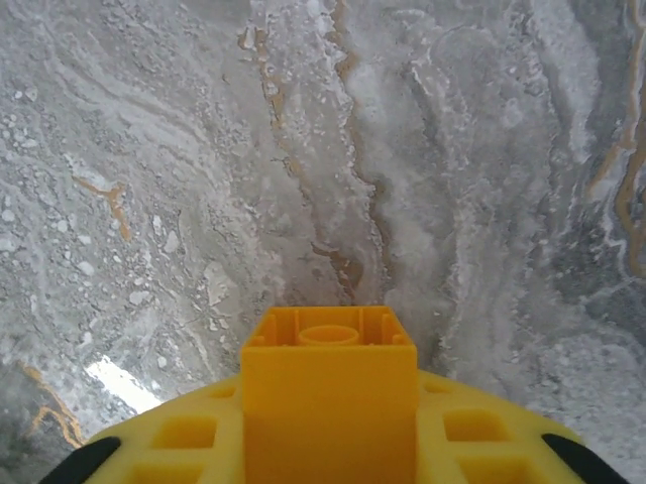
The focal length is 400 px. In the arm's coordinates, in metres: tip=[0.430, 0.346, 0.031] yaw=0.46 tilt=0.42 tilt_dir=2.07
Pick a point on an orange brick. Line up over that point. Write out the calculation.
Orange brick: at (330, 398)
Where the gripper would land: (328, 391)
Gap right in the picture: about 0.001 m
Gap up in the picture: about 0.009 m
Picture right, in the arm's axes = (cos(yaw), sin(yaw)) = (cos(0.46), sin(0.46)) = (0.896, 0.444)
Picture up, in the arm's axes = (-sin(yaw), cos(yaw)) = (-0.444, 0.896)
Move = gap right * picture right + gap up * picture up = 0.001 * (0.896, 0.444) + 0.009 * (-0.444, 0.896) = (-0.003, 0.009) m
New position = tip + move = (0.430, 0.346) + (-0.003, 0.009) = (0.427, 0.355) m
Length of the move = sqrt((-0.003)^2 + 0.009^2) = 0.009 m
Lined up before the move (within 0.02 m)? 0.009 < 0.02, so yes
